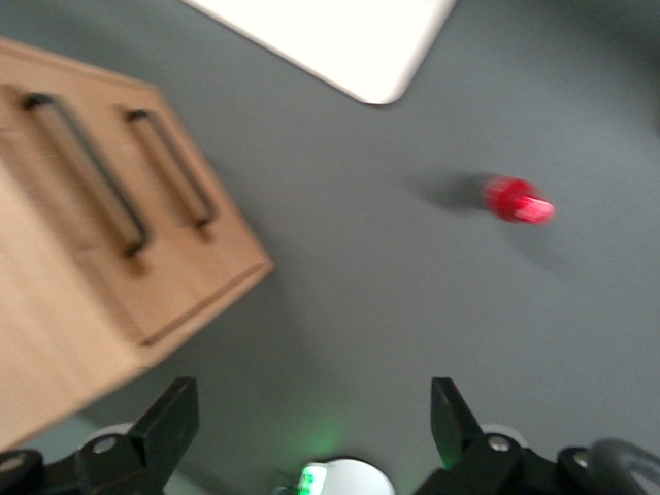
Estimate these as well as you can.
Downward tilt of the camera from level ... 74 degrees
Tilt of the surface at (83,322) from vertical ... 86 degrees
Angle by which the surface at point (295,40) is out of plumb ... 89 degrees
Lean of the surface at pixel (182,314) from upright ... 0 degrees
